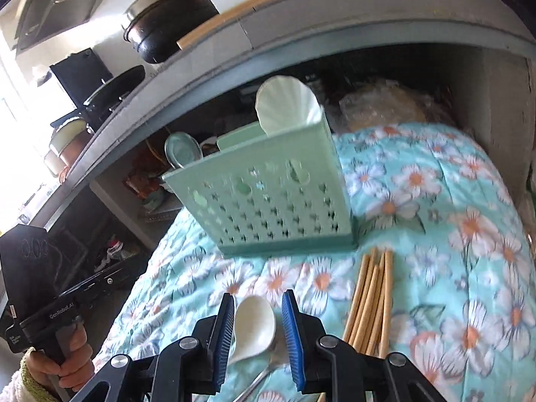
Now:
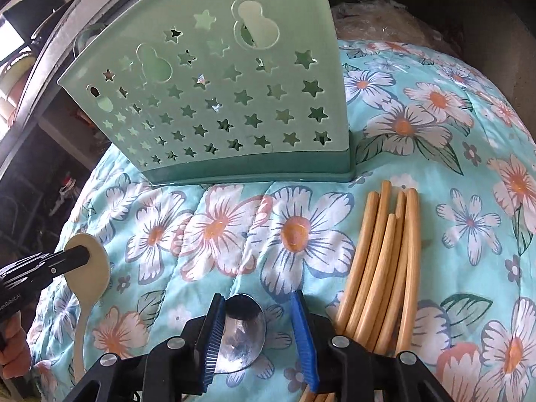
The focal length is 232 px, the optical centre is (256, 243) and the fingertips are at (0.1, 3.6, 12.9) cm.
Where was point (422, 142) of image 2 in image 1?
[399, 218]
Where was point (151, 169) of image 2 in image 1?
[227, 246]
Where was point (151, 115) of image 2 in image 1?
[234, 213]
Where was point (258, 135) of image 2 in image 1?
[299, 227]
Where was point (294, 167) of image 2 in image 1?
[320, 244]
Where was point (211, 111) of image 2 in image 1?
[273, 214]
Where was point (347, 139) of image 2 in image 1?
[350, 226]
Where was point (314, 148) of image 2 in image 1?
[331, 234]
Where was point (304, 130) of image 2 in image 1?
[325, 224]
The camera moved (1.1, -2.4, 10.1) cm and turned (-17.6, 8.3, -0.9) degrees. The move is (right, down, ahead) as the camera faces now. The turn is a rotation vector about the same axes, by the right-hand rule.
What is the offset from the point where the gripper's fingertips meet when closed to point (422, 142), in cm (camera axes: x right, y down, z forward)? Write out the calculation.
Same point in image 1: (399, 218)
Lens distortion: too large to triangulate
Estimated depth: about 11.6 cm
Right of the camera: about 11.3 cm
Down from the camera: about -6.8 cm
Offset = (right, down, depth) - fingertips = (11.3, -6.8, 11.6) - (0.1, 3.6, 12.9) = (11.2, -10.4, -1.3) cm
Between the fingers? no
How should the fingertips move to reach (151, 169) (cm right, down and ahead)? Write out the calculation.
Same point in image 1: (227, 246)
Lens distortion: too large to triangulate
Estimated depth: about 18.4 cm
Right of the camera: about -9.3 cm
Down from the camera: about -6.6 cm
Offset = (right, down, depth) - fingertips = (-9.3, -6.6, 18.4) - (0.1, 3.6, 12.9) = (-9.4, -10.2, 5.5) cm
Between the fingers? no
